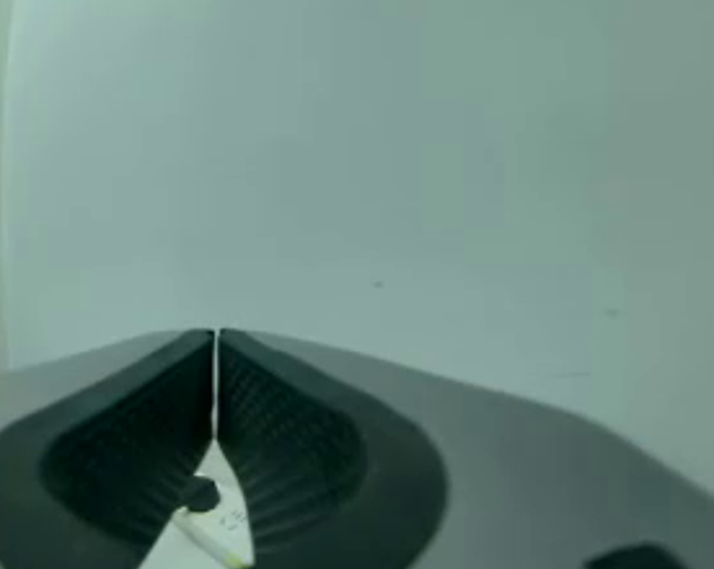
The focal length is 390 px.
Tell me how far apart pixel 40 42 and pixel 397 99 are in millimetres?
617

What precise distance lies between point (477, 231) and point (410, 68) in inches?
5.99

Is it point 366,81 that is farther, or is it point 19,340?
point 19,340

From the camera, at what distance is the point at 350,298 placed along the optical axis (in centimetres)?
38.2

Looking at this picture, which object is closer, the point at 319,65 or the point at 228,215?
the point at 319,65

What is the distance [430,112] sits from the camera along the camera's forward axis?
329 mm

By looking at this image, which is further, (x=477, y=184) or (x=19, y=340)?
(x=19, y=340)

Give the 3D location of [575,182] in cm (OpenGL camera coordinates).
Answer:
(17.9, 6.9, -31.4)

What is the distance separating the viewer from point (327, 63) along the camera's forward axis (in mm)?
339

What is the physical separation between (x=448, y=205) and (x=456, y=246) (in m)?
0.035

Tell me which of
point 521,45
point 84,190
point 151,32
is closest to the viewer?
point 521,45

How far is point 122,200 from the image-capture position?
43.0 centimetres

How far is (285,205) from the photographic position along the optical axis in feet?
1.245

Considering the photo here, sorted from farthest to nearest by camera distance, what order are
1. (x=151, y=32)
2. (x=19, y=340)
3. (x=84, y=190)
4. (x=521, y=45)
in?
(x=19, y=340) → (x=84, y=190) → (x=151, y=32) → (x=521, y=45)

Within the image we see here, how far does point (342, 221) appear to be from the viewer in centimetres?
36.9

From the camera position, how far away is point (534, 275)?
338 mm

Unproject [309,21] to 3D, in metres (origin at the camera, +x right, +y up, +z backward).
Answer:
(-0.033, 0.257, -0.332)

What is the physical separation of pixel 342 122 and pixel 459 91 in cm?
10.8

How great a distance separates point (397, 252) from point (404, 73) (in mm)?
159

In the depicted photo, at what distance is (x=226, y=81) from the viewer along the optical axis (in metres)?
0.367

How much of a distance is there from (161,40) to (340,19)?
0.781ft

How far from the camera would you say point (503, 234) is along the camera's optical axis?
13.25 inches

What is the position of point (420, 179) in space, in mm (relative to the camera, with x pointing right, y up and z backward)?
(57, 87, -344)
